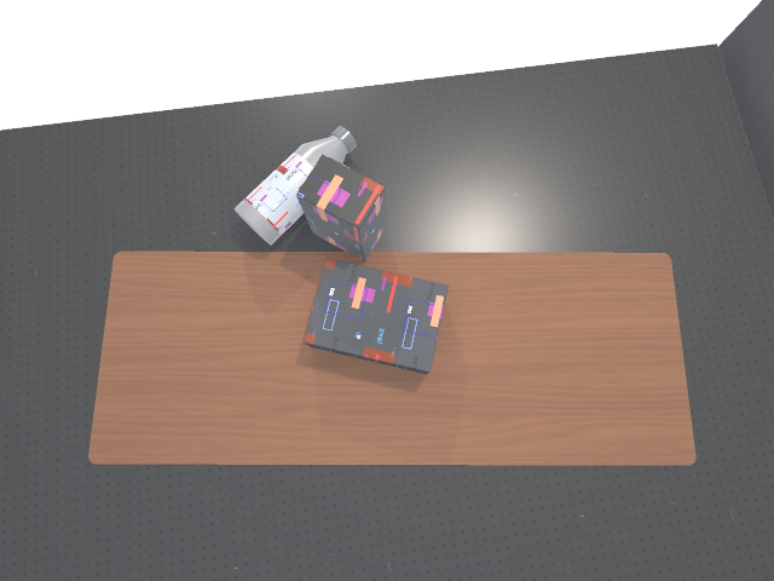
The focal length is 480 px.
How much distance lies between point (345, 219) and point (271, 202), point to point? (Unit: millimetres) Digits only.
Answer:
114
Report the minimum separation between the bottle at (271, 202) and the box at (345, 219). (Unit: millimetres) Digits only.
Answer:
6
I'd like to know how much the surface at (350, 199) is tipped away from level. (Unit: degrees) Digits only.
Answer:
0
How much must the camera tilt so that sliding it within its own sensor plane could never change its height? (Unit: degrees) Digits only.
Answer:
12
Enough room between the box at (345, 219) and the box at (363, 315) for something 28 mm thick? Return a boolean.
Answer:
false
